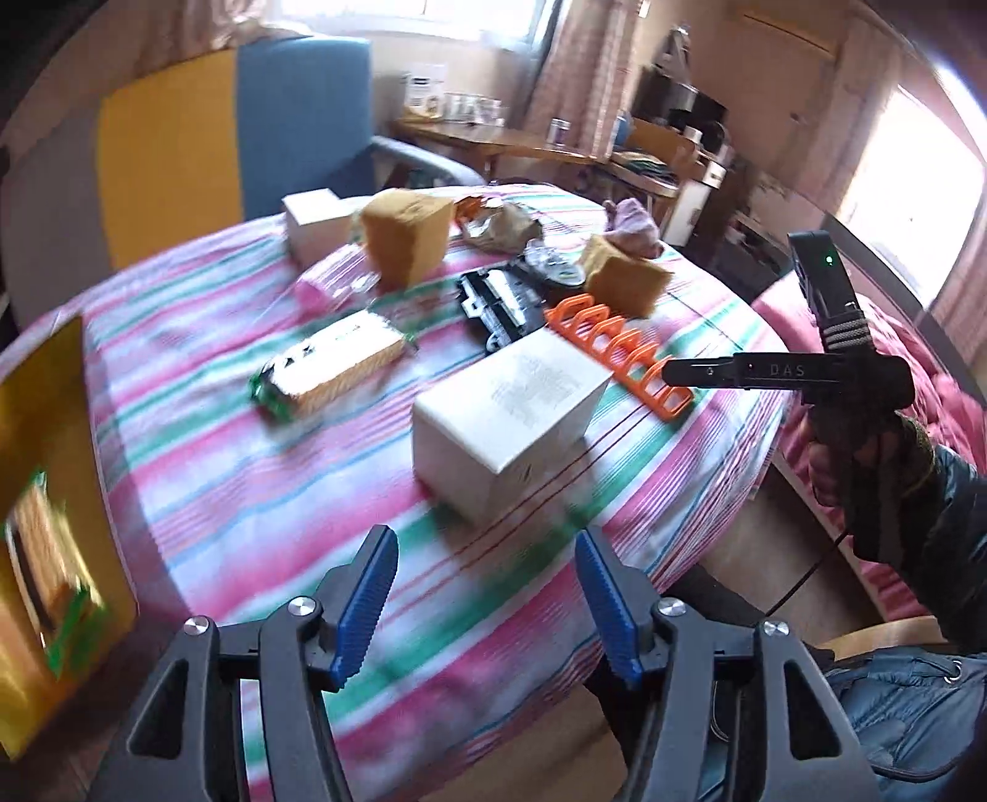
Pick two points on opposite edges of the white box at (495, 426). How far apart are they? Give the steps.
Actual size ≈ 10.6 cm
Edge pixels: (426, 482), (587, 355)
Apparent size = √((587 - 426)² + (482 - 355)²) = 205 px
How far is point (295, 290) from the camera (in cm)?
25.3
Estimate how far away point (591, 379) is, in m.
0.18
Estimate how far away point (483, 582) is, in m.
0.16
